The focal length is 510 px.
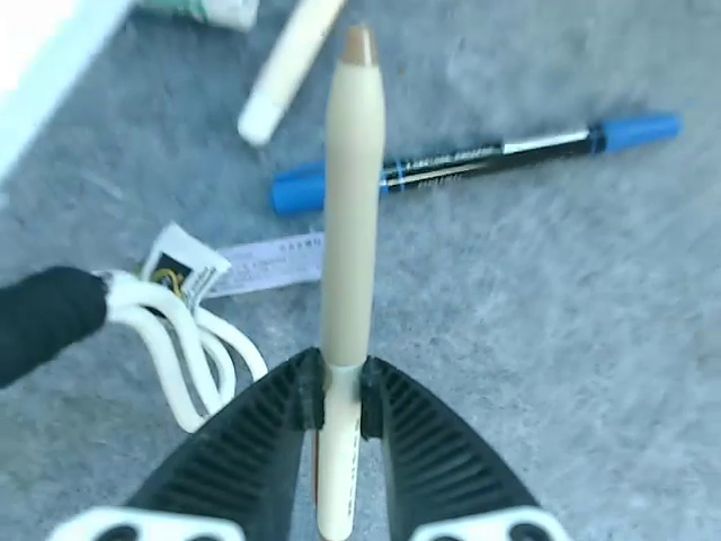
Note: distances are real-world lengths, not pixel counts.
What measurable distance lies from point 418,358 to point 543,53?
0.382ft

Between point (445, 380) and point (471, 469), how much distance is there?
0.337 ft

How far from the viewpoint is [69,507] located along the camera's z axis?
0.631 ft

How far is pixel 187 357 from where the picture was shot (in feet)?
0.524

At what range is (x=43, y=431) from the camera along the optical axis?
189 mm

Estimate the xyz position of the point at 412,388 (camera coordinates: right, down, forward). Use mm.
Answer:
(9, 26, 112)

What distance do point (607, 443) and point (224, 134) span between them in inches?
7.19

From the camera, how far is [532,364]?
191 mm

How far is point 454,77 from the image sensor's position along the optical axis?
0.580ft

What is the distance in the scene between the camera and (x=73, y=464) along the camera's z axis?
19.1 cm

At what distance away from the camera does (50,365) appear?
0.612 feet

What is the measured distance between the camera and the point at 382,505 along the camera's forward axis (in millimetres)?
196

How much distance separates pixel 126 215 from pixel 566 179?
15.7 cm

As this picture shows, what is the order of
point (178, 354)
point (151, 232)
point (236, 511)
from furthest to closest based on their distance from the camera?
point (151, 232) > point (178, 354) > point (236, 511)

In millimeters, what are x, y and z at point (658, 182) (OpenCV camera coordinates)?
(102, -32, 183)

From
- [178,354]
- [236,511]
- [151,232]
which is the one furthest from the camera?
[151,232]

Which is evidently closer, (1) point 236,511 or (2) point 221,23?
(1) point 236,511

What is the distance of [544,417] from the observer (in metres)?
0.193

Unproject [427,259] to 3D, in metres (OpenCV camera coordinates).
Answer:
(0.020, -0.004, 0.185)

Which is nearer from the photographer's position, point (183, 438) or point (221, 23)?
point (221, 23)

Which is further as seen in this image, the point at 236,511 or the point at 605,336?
the point at 605,336

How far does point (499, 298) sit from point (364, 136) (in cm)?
10.8

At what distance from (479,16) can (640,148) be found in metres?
0.073
